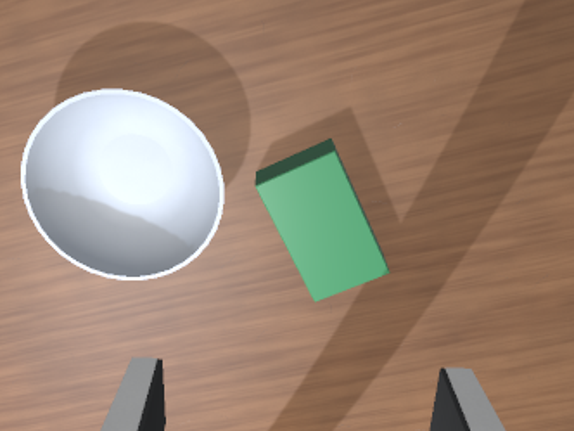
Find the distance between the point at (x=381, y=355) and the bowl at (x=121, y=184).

Around 25.1 cm, point to point.

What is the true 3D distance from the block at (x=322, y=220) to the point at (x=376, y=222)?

I'd say 5.5 cm.

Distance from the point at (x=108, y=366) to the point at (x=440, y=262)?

My estimate is 28.7 cm.

